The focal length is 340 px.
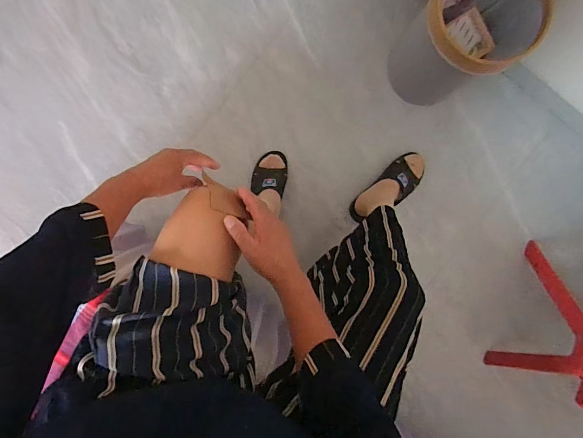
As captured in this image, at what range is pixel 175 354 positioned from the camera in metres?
0.420

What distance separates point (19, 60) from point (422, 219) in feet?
4.087

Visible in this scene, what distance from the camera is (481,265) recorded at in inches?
40.06

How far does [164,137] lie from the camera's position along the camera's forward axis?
0.925 metres

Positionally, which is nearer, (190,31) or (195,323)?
(195,323)

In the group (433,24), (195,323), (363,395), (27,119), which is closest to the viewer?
(363,395)

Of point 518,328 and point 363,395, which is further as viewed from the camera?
point 518,328

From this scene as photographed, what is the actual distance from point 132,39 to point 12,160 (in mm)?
484

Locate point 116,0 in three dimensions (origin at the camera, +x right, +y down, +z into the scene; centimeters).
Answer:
(-49.5, -61.8, 89.6)

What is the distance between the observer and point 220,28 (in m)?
0.920

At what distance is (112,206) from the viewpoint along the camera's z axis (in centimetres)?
40.4

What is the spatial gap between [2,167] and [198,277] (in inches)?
34.20

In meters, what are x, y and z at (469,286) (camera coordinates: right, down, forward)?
(0.532, 0.200, 1.059)

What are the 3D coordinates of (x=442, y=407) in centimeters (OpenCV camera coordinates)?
(47.6, 59.2, 113.2)

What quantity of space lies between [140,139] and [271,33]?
477 mm

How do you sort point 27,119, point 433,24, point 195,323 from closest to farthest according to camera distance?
point 195,323 < point 433,24 < point 27,119

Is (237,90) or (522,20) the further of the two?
(237,90)

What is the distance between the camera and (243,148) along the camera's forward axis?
95.9 centimetres

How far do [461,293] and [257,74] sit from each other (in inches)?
35.14

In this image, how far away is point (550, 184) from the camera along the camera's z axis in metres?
0.984

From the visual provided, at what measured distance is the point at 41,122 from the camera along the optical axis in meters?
0.907

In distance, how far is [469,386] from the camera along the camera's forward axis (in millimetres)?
1084

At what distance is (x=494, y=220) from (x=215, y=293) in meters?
0.868
